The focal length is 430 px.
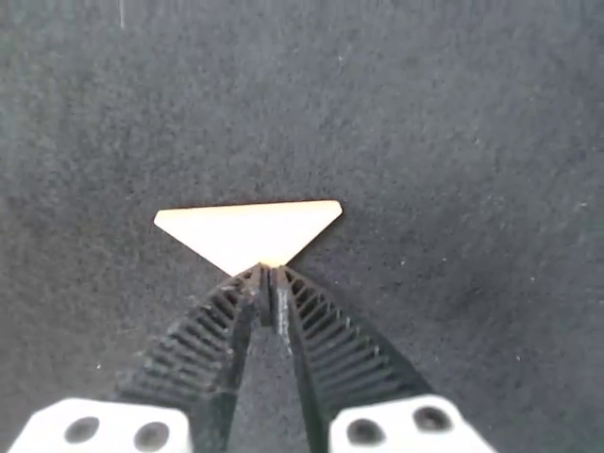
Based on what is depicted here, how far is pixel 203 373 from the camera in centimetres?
8.6

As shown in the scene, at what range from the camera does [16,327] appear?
5.09 inches

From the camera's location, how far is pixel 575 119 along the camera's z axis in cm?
10.7

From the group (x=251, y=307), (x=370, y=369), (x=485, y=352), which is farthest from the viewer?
(x=485, y=352)

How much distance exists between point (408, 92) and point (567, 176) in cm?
4.8

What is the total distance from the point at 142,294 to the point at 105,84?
2.29 inches

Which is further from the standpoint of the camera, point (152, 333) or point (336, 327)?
point (152, 333)

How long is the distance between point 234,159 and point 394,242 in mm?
49

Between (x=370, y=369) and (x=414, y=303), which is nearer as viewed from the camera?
(x=370, y=369)

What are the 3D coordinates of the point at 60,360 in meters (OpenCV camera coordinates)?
(-0.073, 0.044, 0.133)

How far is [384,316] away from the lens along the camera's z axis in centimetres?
12.7

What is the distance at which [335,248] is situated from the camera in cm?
11.9

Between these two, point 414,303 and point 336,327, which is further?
point 414,303

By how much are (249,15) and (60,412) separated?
0.09 m

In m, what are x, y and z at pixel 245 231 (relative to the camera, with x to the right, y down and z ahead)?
(-0.014, 0.003, 0.115)

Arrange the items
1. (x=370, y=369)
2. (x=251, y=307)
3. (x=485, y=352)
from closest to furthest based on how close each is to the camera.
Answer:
(x=370, y=369)
(x=251, y=307)
(x=485, y=352)

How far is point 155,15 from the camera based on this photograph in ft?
0.33

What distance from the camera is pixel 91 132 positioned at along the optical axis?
0.356 feet

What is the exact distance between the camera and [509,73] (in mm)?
103

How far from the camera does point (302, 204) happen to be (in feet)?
0.37

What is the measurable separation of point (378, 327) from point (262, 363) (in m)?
0.04

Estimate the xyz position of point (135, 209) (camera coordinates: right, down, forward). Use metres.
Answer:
(-0.043, -0.003, 0.115)

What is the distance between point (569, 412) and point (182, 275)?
0.13 m
